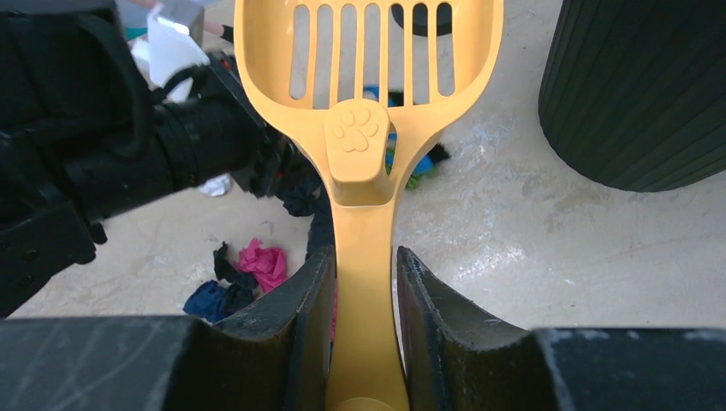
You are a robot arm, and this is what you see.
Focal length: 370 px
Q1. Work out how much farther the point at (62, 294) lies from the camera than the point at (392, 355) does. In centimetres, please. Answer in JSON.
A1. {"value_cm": 32.8}

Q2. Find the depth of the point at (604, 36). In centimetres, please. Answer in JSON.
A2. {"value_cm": 22.9}

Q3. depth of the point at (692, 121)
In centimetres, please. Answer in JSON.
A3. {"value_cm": 22.6}

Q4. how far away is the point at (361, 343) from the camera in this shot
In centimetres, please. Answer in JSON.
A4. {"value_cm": 11.6}

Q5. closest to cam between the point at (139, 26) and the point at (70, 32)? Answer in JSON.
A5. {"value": "point at (70, 32)"}

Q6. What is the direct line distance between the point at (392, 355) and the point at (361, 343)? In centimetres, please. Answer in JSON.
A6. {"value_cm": 1.0}

